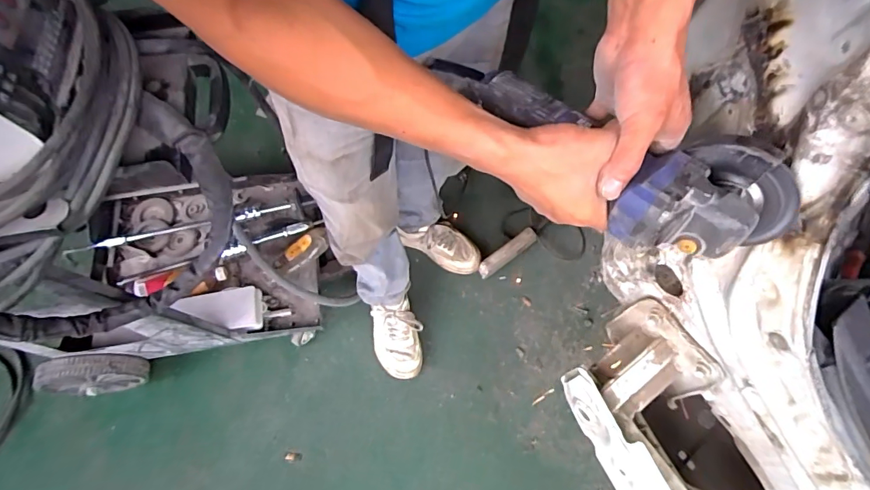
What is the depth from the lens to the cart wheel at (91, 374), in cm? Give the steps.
Edges: (34, 374), (149, 374)
True size parallel to the image plane ≈ 24.8 cm
Apparent size = 149 - 34 = 115 px
Focal length ≈ 460 px
Depth = focal length × true size / apparent size = 460 × 24.8 / 115 = 99.2 cm
